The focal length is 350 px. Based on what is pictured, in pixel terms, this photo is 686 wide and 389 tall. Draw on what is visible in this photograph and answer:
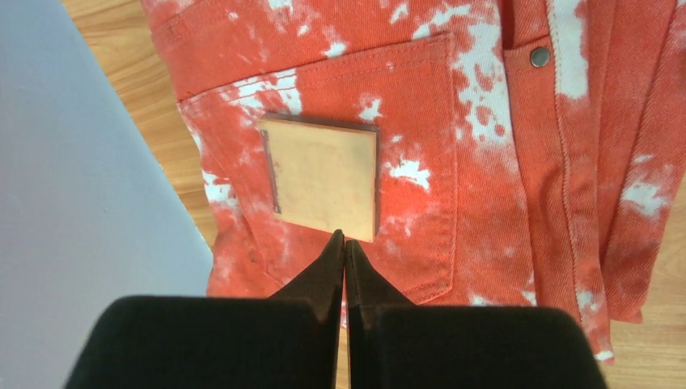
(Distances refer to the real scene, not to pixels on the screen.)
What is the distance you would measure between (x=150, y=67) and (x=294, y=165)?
125 millimetres

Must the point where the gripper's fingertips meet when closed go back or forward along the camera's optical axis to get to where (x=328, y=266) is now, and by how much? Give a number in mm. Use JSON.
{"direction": "back", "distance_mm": 44}

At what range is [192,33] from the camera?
17.8cm

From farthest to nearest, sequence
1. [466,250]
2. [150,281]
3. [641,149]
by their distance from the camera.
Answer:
[150,281]
[466,250]
[641,149]

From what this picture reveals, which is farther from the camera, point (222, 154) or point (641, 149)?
point (222, 154)

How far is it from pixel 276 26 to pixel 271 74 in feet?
0.078

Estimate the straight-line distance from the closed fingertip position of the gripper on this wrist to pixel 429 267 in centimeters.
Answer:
6.8

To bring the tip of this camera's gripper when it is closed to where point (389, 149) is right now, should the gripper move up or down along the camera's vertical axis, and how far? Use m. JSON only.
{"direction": "up", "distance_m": 0.043}

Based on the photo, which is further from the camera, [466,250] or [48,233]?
[48,233]

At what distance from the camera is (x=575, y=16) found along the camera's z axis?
12.8cm

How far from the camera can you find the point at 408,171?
0.597ft

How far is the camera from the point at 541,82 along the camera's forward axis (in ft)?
0.463

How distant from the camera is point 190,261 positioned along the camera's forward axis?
1.153 feet

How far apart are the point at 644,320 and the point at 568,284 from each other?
0.106 meters

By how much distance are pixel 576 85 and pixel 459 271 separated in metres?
0.104

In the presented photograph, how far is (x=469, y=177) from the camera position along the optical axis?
0.574ft

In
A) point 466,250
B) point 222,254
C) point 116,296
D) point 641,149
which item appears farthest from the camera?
point 116,296

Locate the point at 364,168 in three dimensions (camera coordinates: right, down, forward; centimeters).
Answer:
(0.8, -1.5, 17.9)

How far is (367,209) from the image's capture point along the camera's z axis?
190 mm

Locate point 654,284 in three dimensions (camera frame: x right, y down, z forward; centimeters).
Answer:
(18.1, 5.1, 20.5)

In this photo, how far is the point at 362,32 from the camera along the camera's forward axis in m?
0.152

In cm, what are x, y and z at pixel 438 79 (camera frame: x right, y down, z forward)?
(3.9, -5.2, 15.2)

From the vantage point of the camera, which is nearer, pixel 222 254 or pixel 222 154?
pixel 222 154

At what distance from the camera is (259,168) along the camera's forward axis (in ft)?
0.713

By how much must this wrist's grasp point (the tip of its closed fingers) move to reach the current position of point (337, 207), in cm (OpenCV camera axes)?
(-0.6, -1.4, 4.7)

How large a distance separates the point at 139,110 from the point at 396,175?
194mm

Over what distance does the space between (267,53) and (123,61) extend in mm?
129
